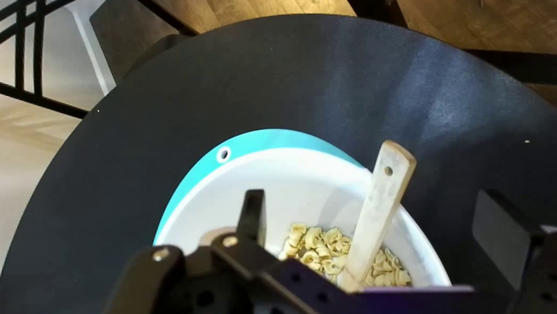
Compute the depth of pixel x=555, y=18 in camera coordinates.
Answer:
105.7 cm or so.
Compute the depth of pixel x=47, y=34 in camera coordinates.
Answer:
189.1 cm or so.
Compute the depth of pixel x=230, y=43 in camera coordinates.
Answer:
60.2 cm or so.
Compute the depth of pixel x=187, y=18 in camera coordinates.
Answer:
180.3 cm or so.
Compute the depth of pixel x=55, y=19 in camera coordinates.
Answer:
204.4 cm or so.
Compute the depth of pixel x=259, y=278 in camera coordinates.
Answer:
9.2 cm or so.
